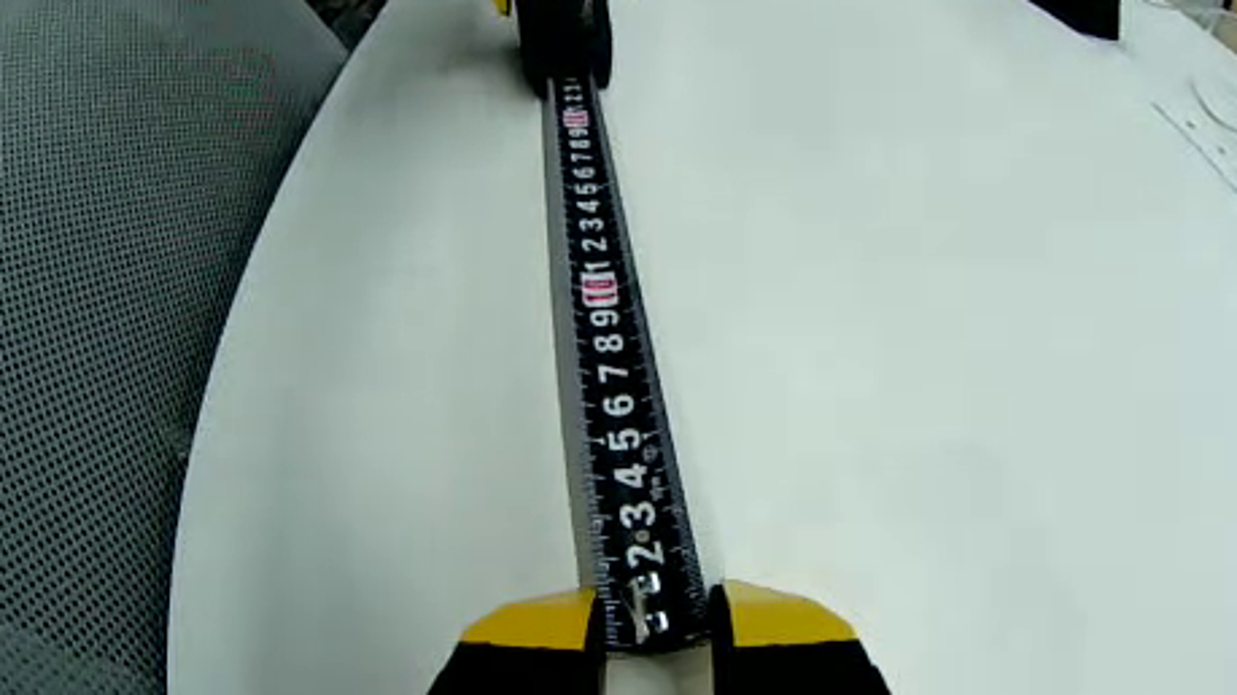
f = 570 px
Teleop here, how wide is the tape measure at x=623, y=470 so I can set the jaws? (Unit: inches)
It measures about 1.0 in.
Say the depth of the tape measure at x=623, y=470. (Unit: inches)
That's 5.4 in.
